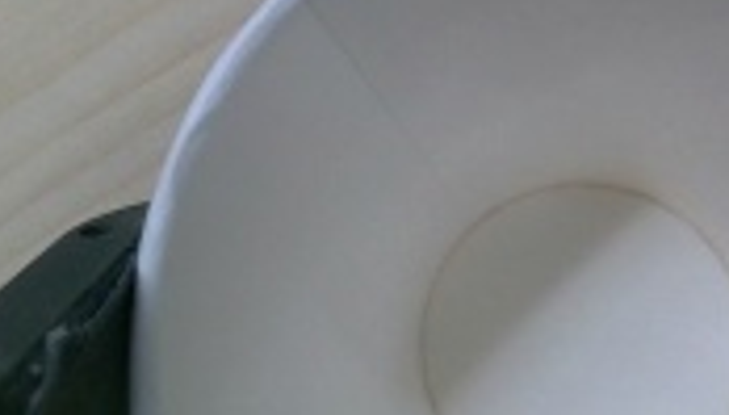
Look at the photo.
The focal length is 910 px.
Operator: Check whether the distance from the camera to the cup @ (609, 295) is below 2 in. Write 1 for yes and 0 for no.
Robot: 0
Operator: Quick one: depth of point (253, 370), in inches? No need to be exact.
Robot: 3 in
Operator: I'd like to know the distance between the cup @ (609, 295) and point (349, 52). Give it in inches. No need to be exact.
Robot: 2 in
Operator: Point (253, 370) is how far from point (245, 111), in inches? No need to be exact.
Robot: 1 in
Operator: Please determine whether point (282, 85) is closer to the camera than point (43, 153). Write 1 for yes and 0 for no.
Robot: 1
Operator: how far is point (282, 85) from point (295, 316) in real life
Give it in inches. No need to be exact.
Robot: 1 in
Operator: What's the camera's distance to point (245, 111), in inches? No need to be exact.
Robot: 3 in
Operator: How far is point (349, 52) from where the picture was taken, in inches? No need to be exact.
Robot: 3 in
